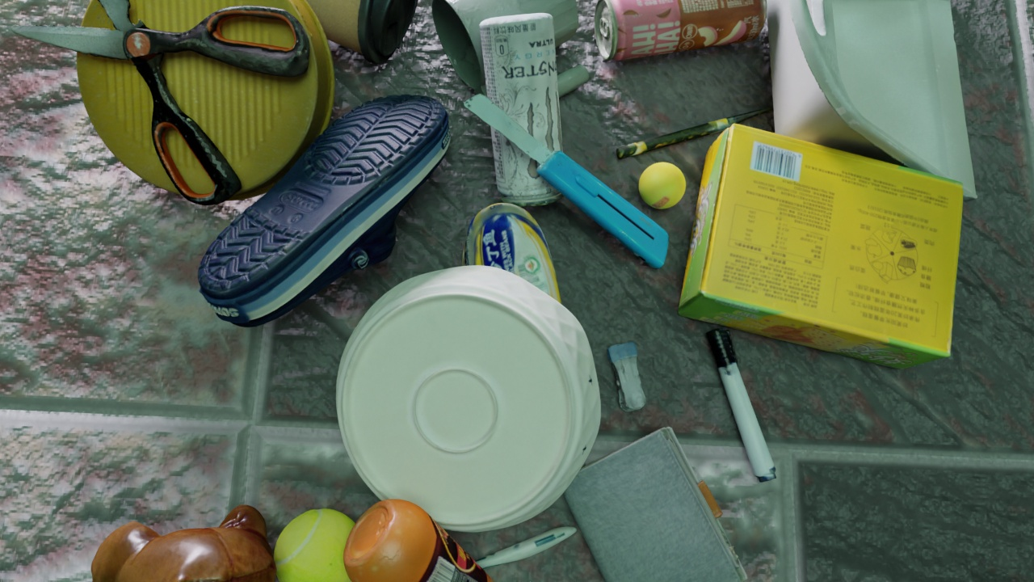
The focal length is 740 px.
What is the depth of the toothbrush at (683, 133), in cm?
67.9
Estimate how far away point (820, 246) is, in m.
0.59
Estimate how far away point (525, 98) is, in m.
0.57
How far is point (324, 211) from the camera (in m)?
0.53
